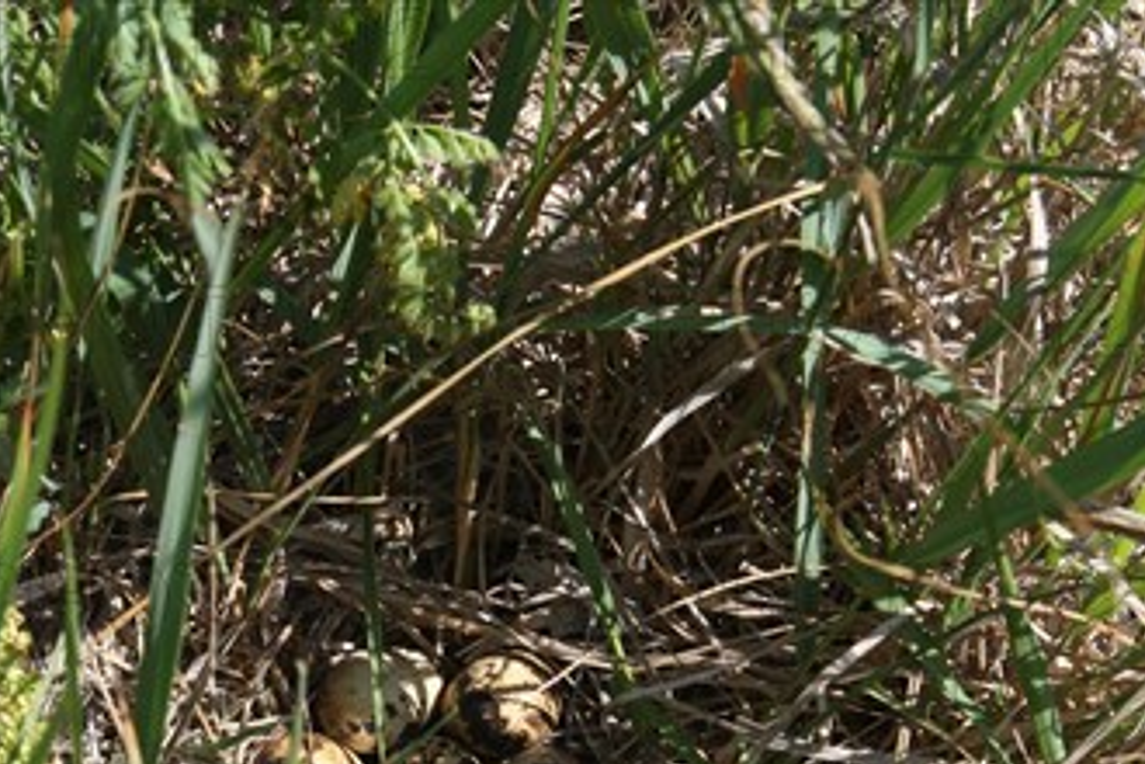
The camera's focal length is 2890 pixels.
Query: Please tell me the depth of the green grass blade at pixel column 185, row 501 as seen from the camera.
Result: roughly 57.9 centimeters
Query: Distance from the green grass blade at pixel column 185, row 501 to the spot at pixel column 799, row 592?
Result: roughly 18.7 centimeters
Query: How far apart are the spot at pixel column 959, row 682 and the spot at pixel column 1021, row 425 in real space, point to point?
Result: roughly 7.6 centimeters
Query: what depth is the spot at pixel column 716, row 727 at
Result: roughly 72.0 centimeters
